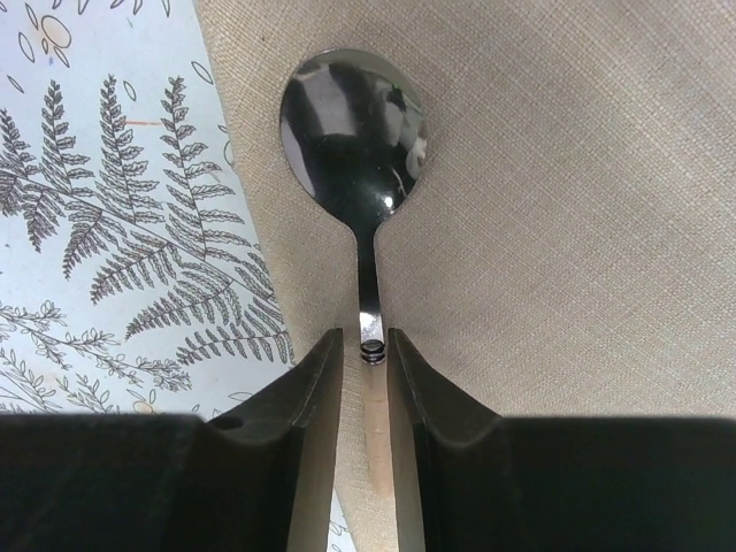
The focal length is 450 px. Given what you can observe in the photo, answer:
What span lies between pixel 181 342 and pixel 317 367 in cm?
8.8

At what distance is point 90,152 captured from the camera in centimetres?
13.6

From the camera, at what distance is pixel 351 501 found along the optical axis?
0.21 metres

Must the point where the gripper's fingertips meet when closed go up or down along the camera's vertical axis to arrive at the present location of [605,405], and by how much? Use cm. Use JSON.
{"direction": "down", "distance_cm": 2.5}

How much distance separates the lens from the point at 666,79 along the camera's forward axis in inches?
4.14

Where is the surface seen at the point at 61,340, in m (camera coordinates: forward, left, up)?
(0.180, 0.123, -0.024)

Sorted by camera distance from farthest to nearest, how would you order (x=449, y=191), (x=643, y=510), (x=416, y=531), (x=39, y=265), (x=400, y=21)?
1. (x=39, y=265)
2. (x=449, y=191)
3. (x=400, y=21)
4. (x=416, y=531)
5. (x=643, y=510)

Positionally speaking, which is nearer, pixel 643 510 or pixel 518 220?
pixel 643 510

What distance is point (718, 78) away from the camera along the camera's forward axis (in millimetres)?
104

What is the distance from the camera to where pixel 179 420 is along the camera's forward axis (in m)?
0.04

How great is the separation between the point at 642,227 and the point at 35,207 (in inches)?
7.44

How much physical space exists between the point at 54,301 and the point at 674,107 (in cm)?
20.8

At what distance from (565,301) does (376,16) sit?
0.318 ft

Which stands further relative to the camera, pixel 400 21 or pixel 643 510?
pixel 400 21

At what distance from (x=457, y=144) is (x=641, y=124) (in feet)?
0.15

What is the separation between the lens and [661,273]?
131 mm

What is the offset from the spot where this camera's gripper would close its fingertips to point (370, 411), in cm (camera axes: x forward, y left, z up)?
(2.1, -0.2, -3.0)

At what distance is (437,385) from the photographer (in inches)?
3.79

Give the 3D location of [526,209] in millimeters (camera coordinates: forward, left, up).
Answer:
(127, -44, 20)

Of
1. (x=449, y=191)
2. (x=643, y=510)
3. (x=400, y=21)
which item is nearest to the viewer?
(x=643, y=510)

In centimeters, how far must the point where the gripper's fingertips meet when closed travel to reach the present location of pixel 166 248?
7.3

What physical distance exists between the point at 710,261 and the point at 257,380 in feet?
0.51

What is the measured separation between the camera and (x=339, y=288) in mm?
146

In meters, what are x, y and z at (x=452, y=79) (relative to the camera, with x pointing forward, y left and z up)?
(0.112, -0.021, 0.050)

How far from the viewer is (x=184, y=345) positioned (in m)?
0.17

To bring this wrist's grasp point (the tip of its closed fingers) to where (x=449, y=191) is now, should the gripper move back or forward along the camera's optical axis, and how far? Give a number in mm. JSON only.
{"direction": "back", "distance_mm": 22}

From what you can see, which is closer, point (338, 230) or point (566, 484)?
point (566, 484)
